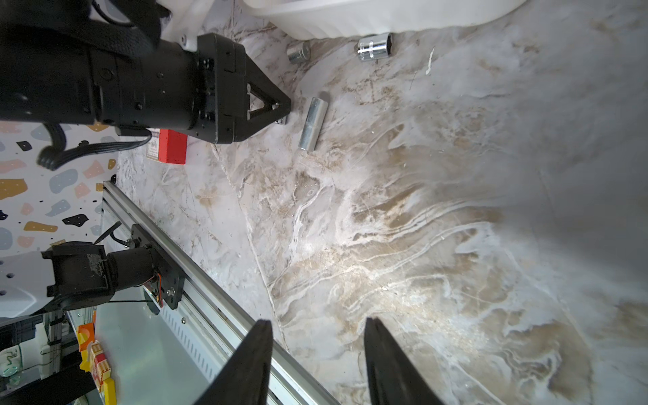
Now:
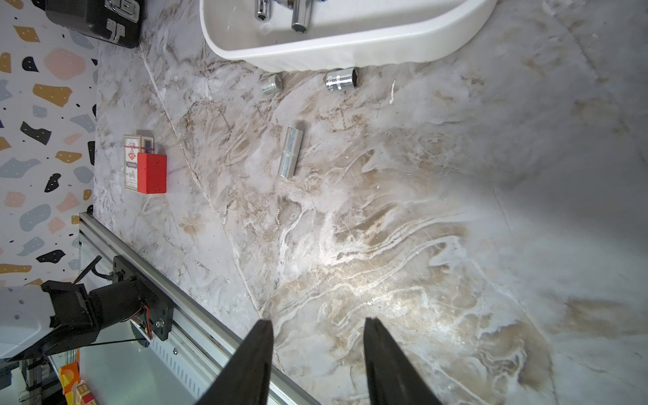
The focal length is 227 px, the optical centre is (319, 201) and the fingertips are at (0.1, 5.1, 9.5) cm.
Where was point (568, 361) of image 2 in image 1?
[613, 371]
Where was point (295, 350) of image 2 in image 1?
[302, 331]
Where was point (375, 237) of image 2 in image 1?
[396, 218]
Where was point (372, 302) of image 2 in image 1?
[387, 287]
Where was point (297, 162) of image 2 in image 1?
[319, 136]
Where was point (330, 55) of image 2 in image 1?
[366, 15]
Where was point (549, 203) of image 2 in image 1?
[607, 190]
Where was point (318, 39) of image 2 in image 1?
out of view
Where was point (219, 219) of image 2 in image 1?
[235, 193]
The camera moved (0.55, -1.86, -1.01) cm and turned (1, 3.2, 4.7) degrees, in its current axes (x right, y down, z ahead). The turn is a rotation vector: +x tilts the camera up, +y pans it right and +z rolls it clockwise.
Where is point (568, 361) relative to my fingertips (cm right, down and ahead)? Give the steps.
Match in image 1: (613, 371)
Lens distortion: small
With the camera's turn undone = (613, 371) rotated by (-1, -3.2, -4.7) degrees = (596, 342)
Shift in x = 596 − 568 = 28 px
Pixels from centre = 596 − 319 = 277 px
Depth = (focal length × move right − pixels from centre × move ahead) / shift = (227 × 0.55 − 277 × (-1.01)) / 28 = (124.85 − (-279.77)) / 28 = 404.62 / 28 = 14.5 cm
Right of the camera ≈ 16.0 cm
Down from the camera ≈ 9.6 cm
From the fingertips = (right, down, depth) − fingertips = (16.0, 9.6, 14.5) − (0.1, 5.1, 9.5) = (15.9, 4.5, 5.0) cm
Between the fingers? no
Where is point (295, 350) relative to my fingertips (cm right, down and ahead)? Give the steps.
Match in image 1: (302, 331)
Lens distortion: small, but non-square pixels can throw off triangulation
Estimated depth ≈ 26.5 cm
Right of the camera ≈ -2.7 cm
Down from the camera ≈ 16.3 cm
From the fingertips = (right, down, depth) − fingertips = (-2.7, 16.3, 26.5) − (0.1, 5.1, 9.5) = (-2.8, 11.2, 17.0) cm
Between the fingers? no
